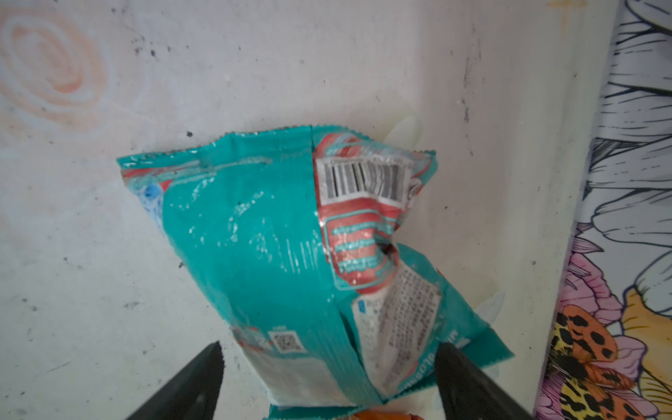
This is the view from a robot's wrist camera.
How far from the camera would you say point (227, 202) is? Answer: 3.1 in, roughly.
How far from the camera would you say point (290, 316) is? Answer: 3.2 in, roughly.
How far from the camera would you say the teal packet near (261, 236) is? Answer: 3.0 in, roughly.
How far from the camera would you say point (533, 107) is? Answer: 6.3 in, roughly.
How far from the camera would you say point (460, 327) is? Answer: 4.5 in, roughly.
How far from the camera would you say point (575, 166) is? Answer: 7.4 in, roughly.
